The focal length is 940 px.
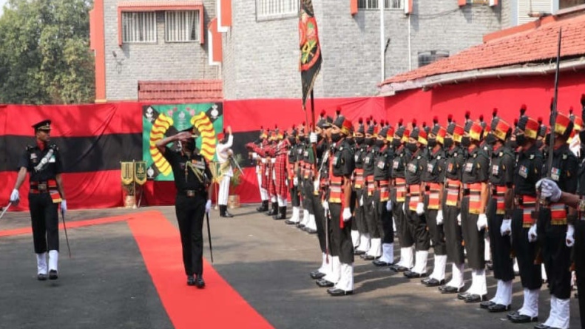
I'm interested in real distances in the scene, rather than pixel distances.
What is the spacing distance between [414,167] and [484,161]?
92.1 inches

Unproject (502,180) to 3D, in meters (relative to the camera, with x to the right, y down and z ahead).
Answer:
(2.39, 0.18, 10.75)

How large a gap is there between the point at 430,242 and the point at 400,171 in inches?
45.6

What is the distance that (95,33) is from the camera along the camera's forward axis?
121 feet

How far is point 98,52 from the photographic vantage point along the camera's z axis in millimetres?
36893

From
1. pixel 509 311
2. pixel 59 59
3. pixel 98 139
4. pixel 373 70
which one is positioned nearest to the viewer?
pixel 509 311

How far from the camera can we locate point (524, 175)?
10.2 m

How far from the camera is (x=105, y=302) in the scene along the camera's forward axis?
36.5 ft

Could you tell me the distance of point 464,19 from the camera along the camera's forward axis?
101 ft

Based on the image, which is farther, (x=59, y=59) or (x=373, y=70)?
(x=59, y=59)

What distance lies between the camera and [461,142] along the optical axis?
11813mm

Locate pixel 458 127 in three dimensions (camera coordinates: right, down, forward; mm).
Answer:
(2110, -468, 11990)

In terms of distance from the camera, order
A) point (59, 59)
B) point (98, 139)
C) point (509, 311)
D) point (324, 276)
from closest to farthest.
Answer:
point (509, 311) → point (324, 276) → point (98, 139) → point (59, 59)

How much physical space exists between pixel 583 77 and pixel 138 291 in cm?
799

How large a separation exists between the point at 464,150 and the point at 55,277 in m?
5.75

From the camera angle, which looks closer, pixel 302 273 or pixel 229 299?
pixel 229 299

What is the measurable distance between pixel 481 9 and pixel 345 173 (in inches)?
815

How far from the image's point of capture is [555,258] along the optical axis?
30.8ft

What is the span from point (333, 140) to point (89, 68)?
58.6 meters

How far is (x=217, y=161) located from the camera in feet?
77.7

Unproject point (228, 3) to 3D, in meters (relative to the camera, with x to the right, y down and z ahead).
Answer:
(-2.15, -5.45, 31.90)

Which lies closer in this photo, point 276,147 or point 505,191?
point 505,191

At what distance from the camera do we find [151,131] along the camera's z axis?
84.1 ft
